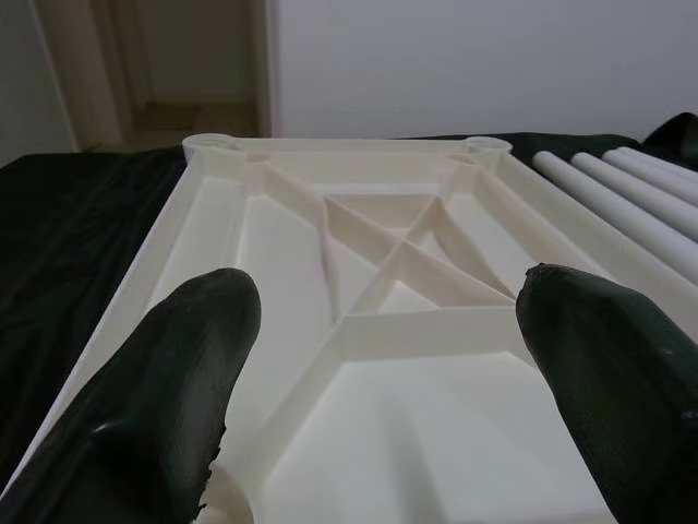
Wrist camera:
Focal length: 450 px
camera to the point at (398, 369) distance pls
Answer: 232 millimetres, roughly.
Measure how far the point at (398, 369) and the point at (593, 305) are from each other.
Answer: Best guess: 166 millimetres.
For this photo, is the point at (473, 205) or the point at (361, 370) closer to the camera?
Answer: The point at (361, 370), I think.
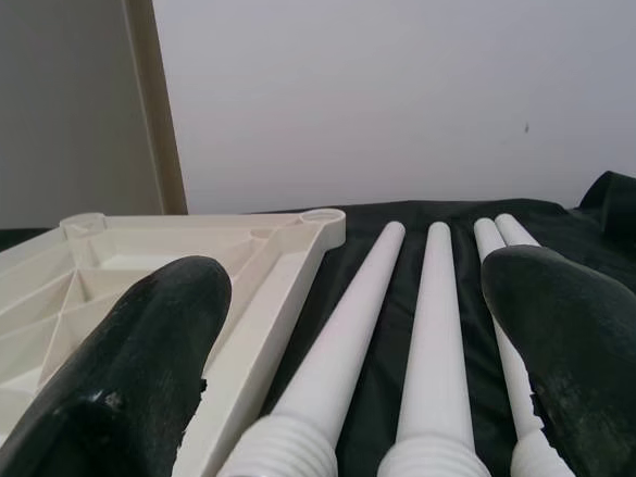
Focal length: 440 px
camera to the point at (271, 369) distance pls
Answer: 257 millimetres, roughly.
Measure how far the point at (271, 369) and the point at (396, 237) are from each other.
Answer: Best guess: 218 millimetres.
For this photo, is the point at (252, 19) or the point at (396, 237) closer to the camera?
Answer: The point at (396, 237), I think.
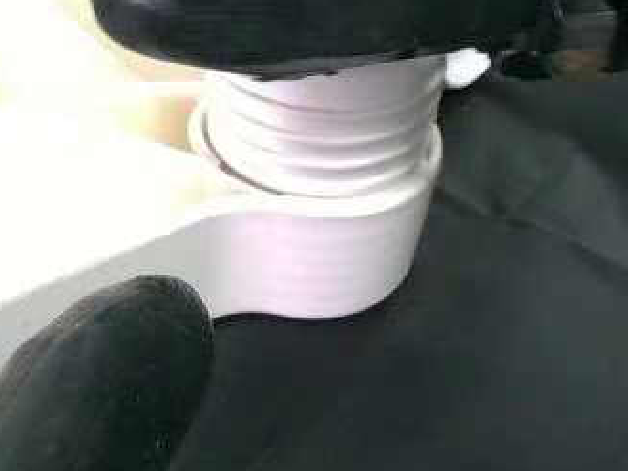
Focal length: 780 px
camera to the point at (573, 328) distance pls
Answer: 197 millimetres, roughly.
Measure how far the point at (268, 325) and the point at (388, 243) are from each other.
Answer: Best guess: 39 millimetres.
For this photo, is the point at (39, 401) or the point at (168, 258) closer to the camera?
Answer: The point at (39, 401), I think.
